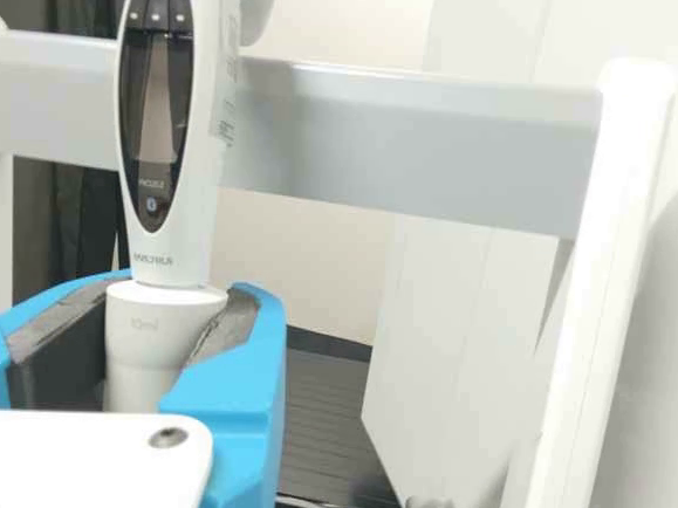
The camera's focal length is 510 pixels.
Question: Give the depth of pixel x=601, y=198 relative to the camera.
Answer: Approx. 6.8 inches

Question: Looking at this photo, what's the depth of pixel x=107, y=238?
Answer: Approx. 44.8 inches

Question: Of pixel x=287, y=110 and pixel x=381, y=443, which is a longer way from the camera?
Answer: Pixel x=381, y=443

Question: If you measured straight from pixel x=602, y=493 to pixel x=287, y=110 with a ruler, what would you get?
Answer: Approx. 8.8 inches

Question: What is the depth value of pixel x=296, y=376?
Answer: Approx. 26.7 inches

